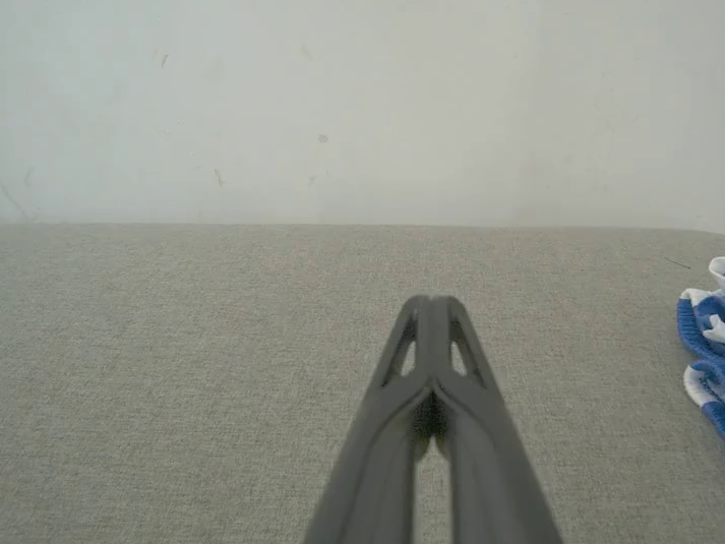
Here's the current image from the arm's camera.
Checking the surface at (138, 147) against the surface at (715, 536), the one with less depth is the surface at (715, 536).
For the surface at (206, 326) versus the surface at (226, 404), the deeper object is the surface at (206, 326).
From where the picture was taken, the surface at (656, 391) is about 259 mm away.
